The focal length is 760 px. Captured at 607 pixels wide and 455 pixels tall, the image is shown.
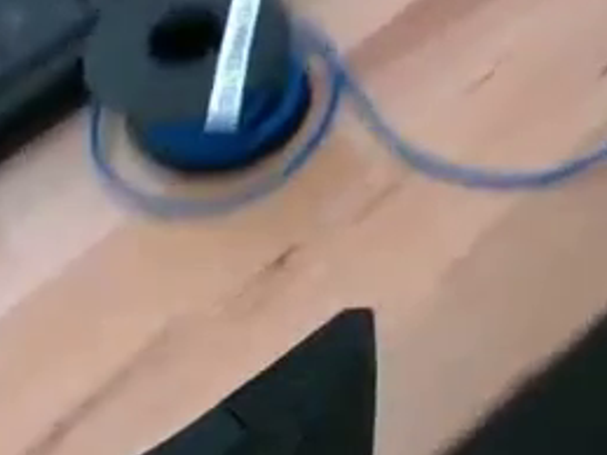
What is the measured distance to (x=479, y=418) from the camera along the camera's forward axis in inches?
7.93

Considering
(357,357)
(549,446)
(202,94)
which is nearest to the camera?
(357,357)

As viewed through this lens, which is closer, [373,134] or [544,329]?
[544,329]

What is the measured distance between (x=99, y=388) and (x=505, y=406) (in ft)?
0.385

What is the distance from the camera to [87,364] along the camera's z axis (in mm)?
240

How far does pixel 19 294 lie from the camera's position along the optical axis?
259 mm

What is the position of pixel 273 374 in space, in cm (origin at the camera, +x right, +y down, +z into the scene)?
(-0.3, 1.6, 8.4)

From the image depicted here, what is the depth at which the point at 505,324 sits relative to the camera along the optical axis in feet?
0.697

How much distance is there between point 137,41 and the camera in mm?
255

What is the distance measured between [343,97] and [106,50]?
7.7cm

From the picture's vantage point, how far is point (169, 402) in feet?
0.740

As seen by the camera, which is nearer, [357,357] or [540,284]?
[357,357]

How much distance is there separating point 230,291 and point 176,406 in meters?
0.037

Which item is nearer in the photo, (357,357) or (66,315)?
(357,357)

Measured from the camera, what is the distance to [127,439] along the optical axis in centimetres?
22.4

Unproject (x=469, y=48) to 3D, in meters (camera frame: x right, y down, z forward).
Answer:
(0.060, -0.064, 0.264)

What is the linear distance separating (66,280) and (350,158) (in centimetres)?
9.8

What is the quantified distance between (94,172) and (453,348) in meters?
0.139

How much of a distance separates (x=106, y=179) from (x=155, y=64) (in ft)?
0.154

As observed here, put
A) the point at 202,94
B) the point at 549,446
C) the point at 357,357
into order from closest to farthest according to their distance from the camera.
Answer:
the point at 357,357 → the point at 549,446 → the point at 202,94

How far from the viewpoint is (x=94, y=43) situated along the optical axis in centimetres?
25.8

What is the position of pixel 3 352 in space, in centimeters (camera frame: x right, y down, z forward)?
(-8.9, 3.8, 24.9)

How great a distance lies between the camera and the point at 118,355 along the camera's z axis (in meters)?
0.238
